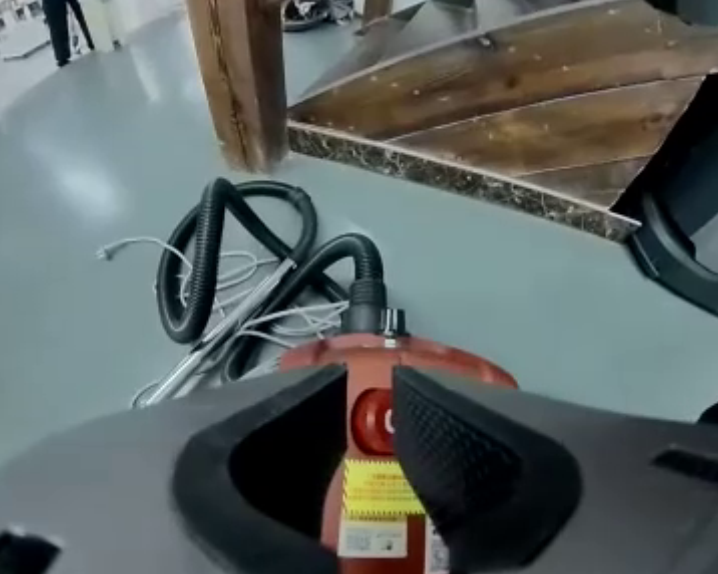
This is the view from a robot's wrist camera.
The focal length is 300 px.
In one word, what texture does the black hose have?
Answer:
Ribbed
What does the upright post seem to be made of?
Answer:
The post seems to be made of wood.
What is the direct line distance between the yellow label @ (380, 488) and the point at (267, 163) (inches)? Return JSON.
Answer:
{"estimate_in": 32.2}
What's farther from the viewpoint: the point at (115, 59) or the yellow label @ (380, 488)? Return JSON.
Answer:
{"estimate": "point at (115, 59)"}
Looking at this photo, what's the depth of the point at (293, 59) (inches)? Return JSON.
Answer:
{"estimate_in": 49.4}
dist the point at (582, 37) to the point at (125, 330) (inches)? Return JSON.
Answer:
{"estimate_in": 44.4}
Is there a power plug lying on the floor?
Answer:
Yes, a plug on a pale cord is lying on the floor.
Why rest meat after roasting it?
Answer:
To help it keep its juices
